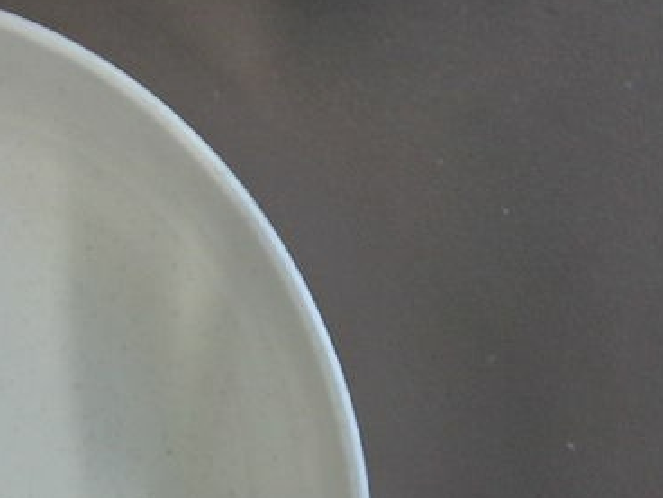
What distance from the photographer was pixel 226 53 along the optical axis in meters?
0.167

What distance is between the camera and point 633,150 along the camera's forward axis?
159 mm

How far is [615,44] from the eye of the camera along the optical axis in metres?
0.159

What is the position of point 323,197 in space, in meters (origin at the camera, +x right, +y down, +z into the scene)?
(-0.002, -0.010, 0.166)

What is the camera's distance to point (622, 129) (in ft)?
0.523

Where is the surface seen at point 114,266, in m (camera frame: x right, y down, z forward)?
(-0.045, 0.004, 0.170)

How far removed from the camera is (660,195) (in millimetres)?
159

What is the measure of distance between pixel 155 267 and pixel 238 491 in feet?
0.160

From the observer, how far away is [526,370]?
164 mm

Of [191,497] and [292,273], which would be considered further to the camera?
[191,497]

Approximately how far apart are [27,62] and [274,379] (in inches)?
3.07

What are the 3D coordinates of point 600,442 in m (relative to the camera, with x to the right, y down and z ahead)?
(0.051, 0.037, 0.163)

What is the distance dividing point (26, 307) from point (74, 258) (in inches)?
0.60

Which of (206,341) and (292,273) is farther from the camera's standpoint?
(206,341)

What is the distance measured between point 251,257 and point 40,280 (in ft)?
0.166

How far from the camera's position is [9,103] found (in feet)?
0.553

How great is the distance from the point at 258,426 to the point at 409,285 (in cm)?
4.2

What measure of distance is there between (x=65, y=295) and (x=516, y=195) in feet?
0.307

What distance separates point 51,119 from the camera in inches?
6.61

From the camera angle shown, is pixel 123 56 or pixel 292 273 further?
pixel 123 56

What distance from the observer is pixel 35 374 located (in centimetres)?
17.3
